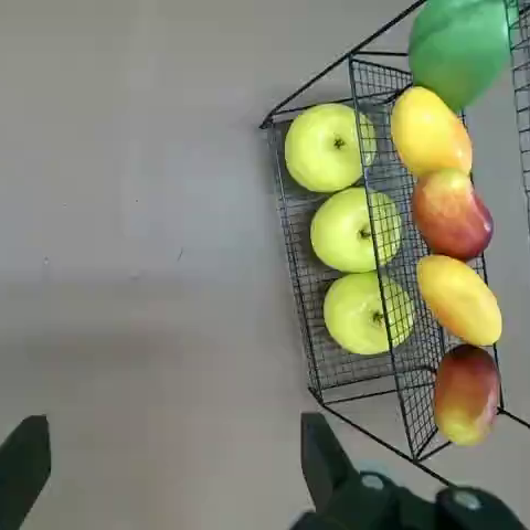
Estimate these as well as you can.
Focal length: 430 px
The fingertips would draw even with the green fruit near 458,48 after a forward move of 21 cm.
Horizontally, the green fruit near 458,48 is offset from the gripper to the right.
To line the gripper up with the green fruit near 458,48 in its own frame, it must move 21 cm up.
